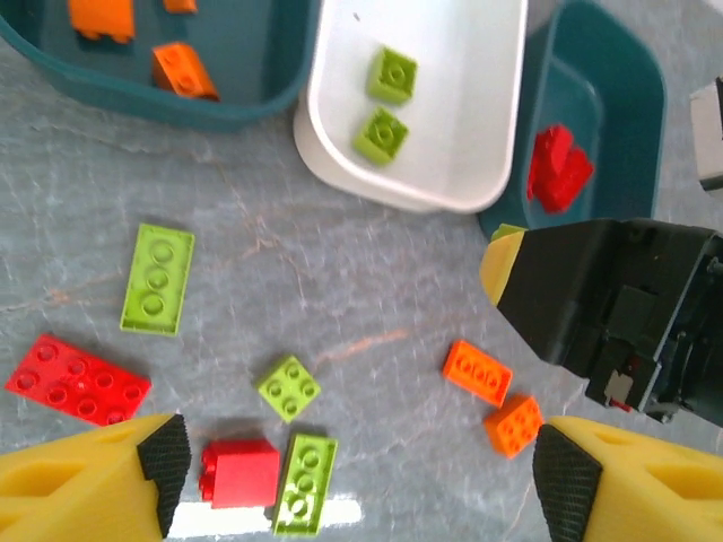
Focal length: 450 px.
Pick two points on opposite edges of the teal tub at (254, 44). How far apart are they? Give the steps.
Physical size ≈ 13.7 cm
Edges: (36, 65), (310, 65)
Size in the image = 310 − 36 = 274 px
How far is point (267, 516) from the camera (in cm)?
29.8
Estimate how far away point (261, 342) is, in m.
0.305
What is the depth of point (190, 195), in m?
0.292
